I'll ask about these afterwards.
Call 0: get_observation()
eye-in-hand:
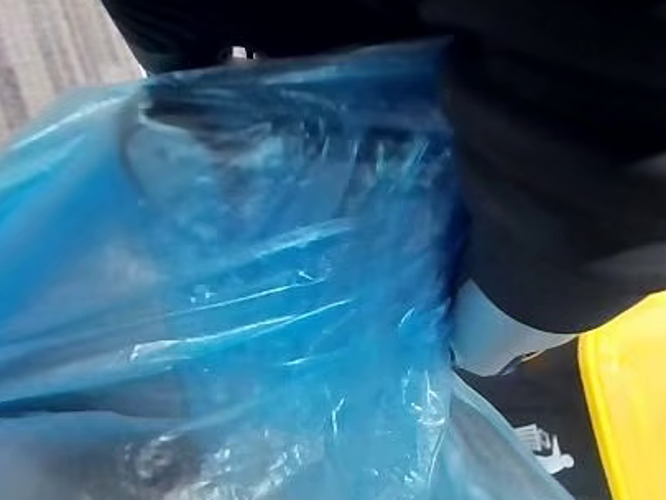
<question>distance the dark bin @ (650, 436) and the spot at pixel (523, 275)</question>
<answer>about 24.6 inches</answer>
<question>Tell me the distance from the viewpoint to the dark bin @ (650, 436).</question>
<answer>about 21.2 inches</answer>
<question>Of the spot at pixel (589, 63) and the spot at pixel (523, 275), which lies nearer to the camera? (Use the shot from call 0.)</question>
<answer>the spot at pixel (589, 63)</answer>
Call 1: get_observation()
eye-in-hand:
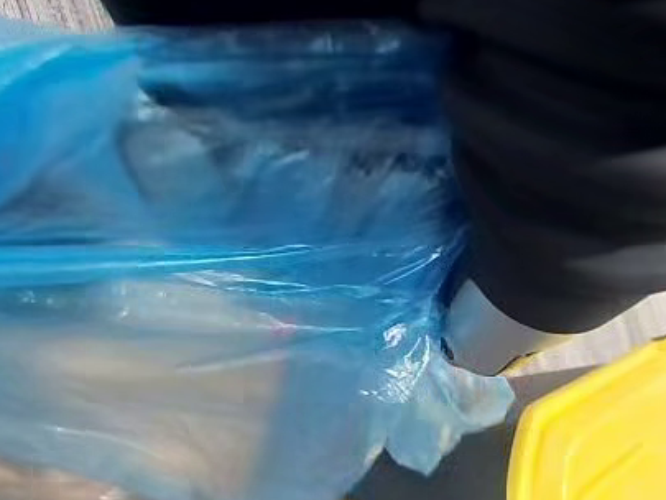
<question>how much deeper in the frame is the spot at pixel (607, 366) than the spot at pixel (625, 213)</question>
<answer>about 14.1 inches</answer>
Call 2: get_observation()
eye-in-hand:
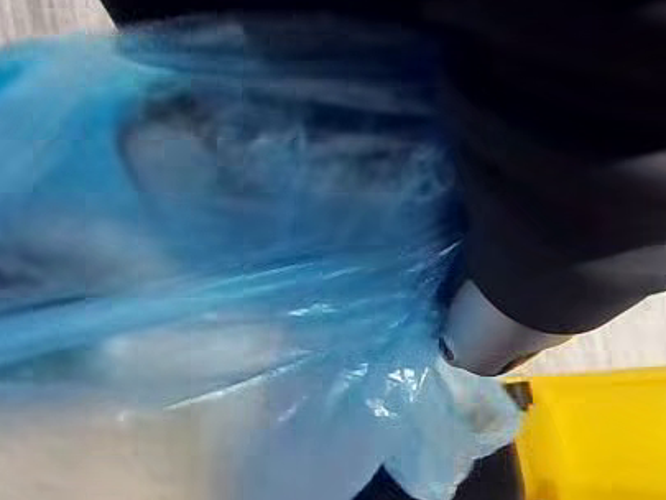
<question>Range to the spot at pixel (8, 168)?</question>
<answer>about 4.6 inches</answer>
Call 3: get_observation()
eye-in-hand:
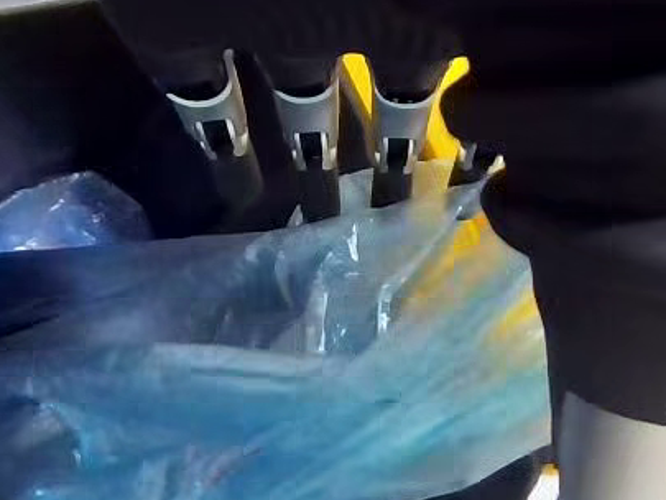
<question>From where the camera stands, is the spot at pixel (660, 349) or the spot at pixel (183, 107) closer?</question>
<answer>the spot at pixel (660, 349)</answer>
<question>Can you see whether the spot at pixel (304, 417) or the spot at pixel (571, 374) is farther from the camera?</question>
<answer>the spot at pixel (304, 417)</answer>
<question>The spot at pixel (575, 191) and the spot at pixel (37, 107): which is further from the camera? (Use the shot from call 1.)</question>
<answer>the spot at pixel (37, 107)</answer>
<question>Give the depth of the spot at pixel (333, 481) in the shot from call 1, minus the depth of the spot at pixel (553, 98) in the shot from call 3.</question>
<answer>2.5 inches</answer>
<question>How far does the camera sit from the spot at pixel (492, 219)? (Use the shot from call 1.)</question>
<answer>about 2.8 inches</answer>
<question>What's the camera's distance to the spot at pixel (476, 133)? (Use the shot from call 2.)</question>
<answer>about 2.4 inches</answer>
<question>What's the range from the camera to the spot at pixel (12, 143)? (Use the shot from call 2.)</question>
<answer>about 4.6 inches</answer>
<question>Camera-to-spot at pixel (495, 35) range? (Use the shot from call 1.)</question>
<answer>about 2.1 inches</answer>
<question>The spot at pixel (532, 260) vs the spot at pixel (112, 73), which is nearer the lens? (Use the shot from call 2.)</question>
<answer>the spot at pixel (532, 260)</answer>
